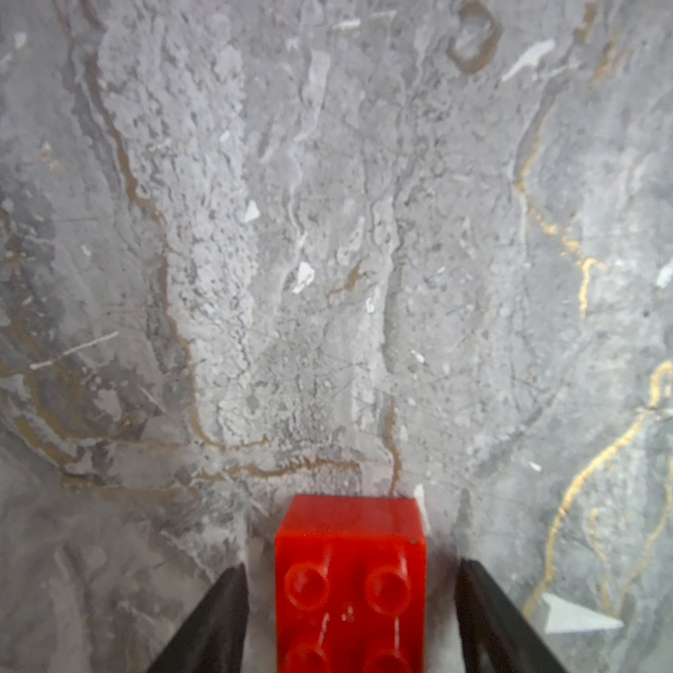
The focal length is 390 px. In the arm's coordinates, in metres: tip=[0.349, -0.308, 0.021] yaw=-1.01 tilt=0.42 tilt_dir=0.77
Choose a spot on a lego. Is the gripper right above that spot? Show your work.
Lego: at (349, 545)
Going straight down, the gripper lands at: (352, 580)
Gap right in the image ≈ 0.001 m
Gap up in the image ≈ 0.016 m
Image right, in the arm's axes = (cos(yaw), sin(yaw)) = (cos(-1.01), sin(-1.01)) = (0.532, -0.847)
Image up, in the arm's axes = (-sin(yaw), cos(yaw)) = (0.847, 0.532)
Move = gap right × image right + gap up × image up = 0.001 × (0.532, -0.847) + 0.016 × (0.847, 0.532) = (0.014, 0.008) m
New position = tip + move = (0.349, -0.308) + (0.014, 0.008) = (0.363, -0.300) m
Distance to move = √(0.014² + 0.008²) = 0.016 m
Lined up (within 0.02 m)? 0.016 < 0.02, so yes
